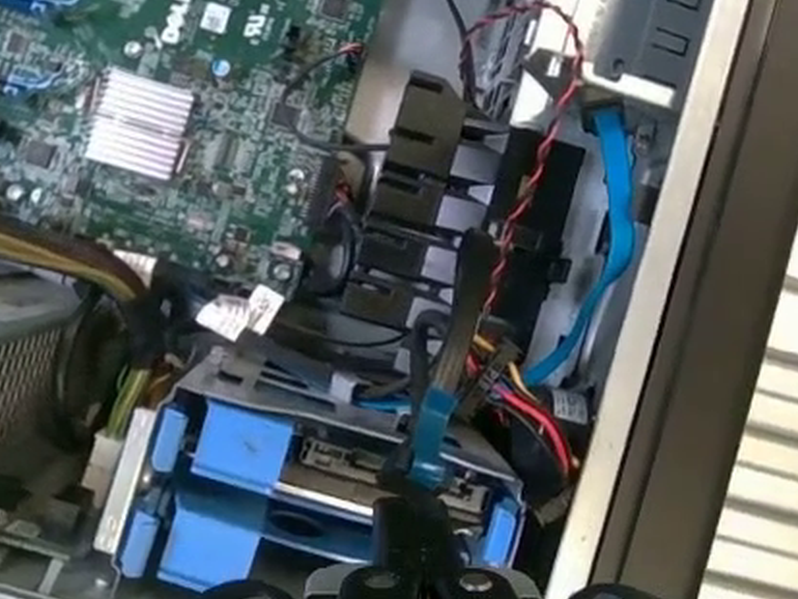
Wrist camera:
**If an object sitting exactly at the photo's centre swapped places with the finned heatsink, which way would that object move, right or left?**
left

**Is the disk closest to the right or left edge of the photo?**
left

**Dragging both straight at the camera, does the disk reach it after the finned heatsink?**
no

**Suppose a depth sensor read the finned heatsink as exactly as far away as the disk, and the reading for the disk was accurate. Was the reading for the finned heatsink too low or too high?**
too low

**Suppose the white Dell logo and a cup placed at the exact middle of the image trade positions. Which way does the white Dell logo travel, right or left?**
right

